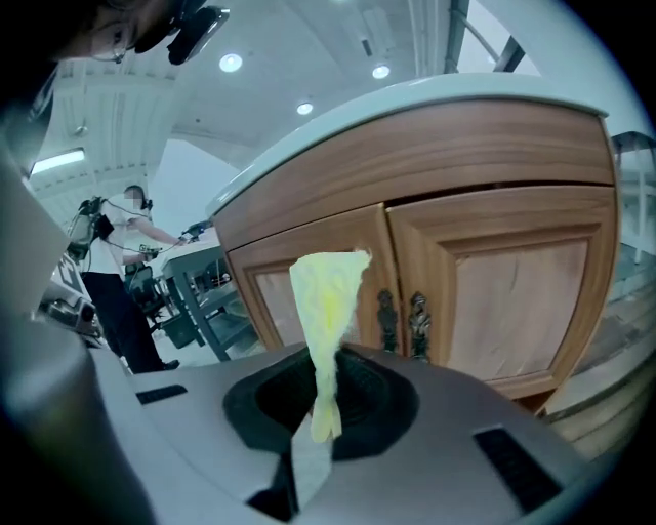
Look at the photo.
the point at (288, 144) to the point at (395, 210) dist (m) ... 0.13
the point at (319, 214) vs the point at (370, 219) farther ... point at (319, 214)
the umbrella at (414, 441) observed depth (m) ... Not in frame.
